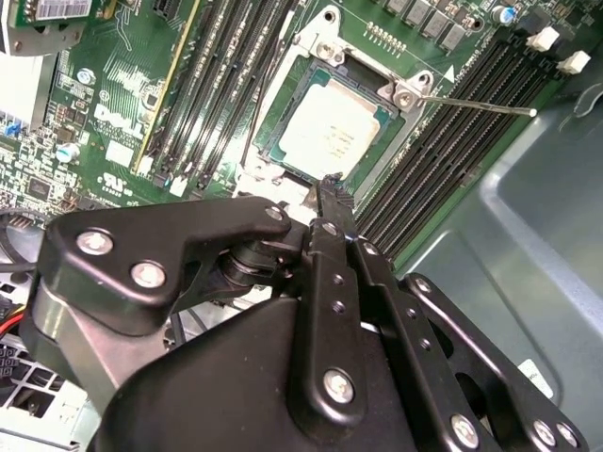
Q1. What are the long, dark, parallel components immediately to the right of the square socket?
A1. They are memory module slots.

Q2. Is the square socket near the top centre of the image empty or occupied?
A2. Occupied.

Q3. Work out how far the cpu located at 329,132 is from the camera's viewpoint. (in cm)
A3. 19.2 cm or so.

Q4. Depth estimate for the point at 138,280, please. (in cm)
A4. Its depth is about 6.8 cm.

Q5. Is the point at 452,236 nearer the camera than the thin locking lever located at 470,104, or is it the reverse?
A5. The thin locking lever located at 470,104 is nearer.

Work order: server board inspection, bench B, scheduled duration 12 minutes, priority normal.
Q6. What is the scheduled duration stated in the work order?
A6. The scheduled duration is 12 minutes.

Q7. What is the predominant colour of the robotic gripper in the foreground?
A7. The gripper is predominantly black.

Q8. how far is it the thin locking lever located at 470,104 to the cpu located at 329,132
(in cm)
A8. Around 6.9 cm.

